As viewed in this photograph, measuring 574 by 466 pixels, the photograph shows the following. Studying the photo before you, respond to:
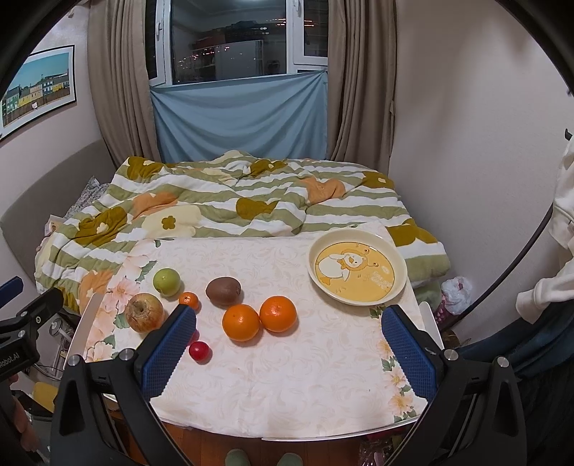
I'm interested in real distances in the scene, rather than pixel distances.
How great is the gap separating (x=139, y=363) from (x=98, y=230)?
114.7 cm

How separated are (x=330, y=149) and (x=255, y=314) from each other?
4.711 feet

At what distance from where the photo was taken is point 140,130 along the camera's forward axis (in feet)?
3.823

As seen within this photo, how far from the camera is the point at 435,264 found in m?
0.578

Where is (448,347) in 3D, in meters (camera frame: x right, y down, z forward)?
(0.660, 0.418, 0.650)

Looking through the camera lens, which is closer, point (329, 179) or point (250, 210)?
point (250, 210)

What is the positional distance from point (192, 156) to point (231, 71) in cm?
73.1

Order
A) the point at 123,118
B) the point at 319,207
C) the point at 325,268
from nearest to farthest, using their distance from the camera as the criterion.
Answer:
the point at 325,268, the point at 319,207, the point at 123,118

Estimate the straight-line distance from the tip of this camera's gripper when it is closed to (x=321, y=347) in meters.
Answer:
0.226

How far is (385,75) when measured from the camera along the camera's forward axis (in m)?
1.006

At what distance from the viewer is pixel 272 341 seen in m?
0.322

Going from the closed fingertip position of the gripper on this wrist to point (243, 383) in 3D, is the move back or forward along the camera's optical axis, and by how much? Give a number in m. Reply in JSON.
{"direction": "forward", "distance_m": 0.138}

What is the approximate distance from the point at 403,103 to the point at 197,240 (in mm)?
1340

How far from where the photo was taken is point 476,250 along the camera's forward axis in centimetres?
61.2

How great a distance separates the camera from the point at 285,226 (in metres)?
0.763

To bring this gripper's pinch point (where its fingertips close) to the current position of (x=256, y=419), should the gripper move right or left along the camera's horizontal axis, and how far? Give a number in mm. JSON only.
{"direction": "left", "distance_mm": 43}

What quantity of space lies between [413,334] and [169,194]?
43.51 inches

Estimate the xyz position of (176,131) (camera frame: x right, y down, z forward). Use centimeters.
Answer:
(-85.6, -88.0, 138.2)

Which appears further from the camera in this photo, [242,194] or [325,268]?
[242,194]

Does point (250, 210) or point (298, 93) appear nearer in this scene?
point (250, 210)

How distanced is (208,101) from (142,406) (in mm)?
1719

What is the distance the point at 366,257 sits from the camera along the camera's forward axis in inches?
17.60

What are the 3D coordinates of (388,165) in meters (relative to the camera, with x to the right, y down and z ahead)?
(0.697, -0.554, 1.346)

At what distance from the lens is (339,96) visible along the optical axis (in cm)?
115.2

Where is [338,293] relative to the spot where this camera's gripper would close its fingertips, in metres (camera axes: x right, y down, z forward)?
(0.089, 0.051, 0.253)

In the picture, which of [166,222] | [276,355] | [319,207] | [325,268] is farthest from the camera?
[319,207]

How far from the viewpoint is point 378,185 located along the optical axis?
1.087 meters
